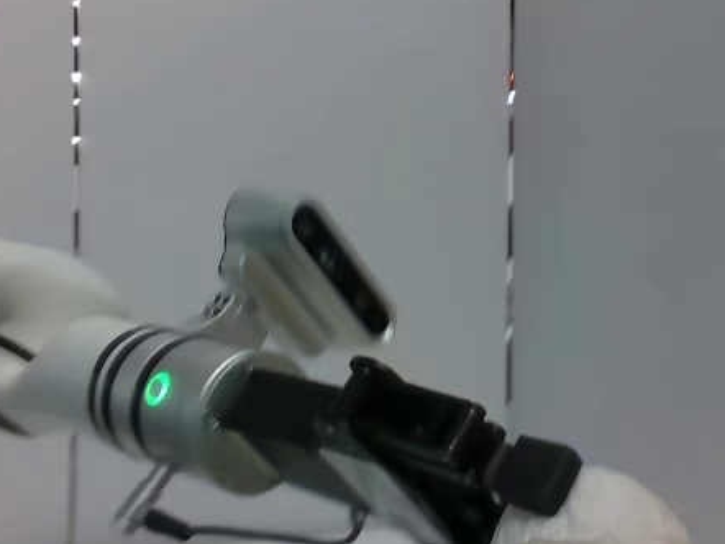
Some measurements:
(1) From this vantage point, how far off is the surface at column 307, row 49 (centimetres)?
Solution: 87.0 cm
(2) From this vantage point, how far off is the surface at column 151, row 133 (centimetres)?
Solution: 82.3 cm
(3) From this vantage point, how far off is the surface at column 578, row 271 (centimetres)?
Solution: 85.3 cm
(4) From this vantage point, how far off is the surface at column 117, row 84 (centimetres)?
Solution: 81.3 cm
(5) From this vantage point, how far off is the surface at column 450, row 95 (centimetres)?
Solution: 92.1 cm
